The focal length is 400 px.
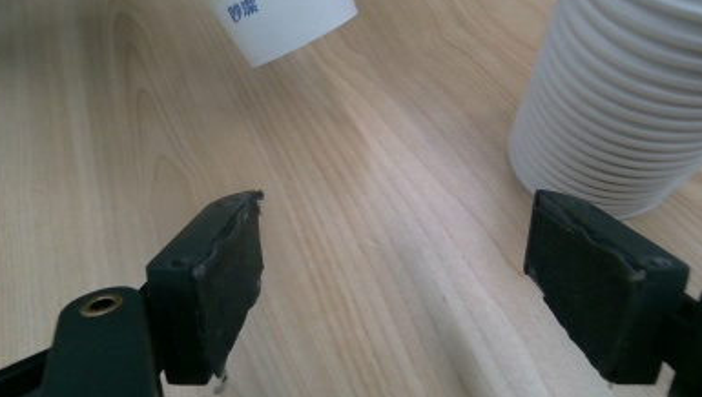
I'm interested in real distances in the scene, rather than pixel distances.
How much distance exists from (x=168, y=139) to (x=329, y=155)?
0.095 meters

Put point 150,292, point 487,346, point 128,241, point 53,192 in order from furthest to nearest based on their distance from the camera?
point 53,192 > point 128,241 > point 487,346 > point 150,292

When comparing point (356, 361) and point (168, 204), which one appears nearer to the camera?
point (356, 361)

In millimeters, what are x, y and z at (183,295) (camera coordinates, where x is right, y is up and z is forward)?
(-28, -16, 66)

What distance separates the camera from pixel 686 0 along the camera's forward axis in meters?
0.088

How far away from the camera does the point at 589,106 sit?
125 mm

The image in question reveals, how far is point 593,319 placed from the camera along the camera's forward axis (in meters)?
0.075

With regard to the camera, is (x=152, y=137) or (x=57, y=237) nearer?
(x=57, y=237)

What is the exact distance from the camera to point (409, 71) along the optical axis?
22.6 centimetres

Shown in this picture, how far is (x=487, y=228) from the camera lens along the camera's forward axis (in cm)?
17.6

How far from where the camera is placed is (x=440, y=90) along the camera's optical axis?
0.217m

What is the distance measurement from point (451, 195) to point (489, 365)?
74 mm

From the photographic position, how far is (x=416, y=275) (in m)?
0.171

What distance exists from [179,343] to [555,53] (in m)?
0.138

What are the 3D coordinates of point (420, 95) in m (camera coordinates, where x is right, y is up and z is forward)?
(0.038, 0.057, 0.217)

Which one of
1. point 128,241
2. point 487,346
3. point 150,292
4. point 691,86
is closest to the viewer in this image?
point 150,292

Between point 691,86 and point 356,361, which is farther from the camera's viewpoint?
point 356,361

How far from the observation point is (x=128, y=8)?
11.55 inches

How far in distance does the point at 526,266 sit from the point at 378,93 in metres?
0.144

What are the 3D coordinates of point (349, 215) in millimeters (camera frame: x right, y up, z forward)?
(-1, -8, 189)

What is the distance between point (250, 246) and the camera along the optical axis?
92 mm

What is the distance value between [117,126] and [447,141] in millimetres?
192
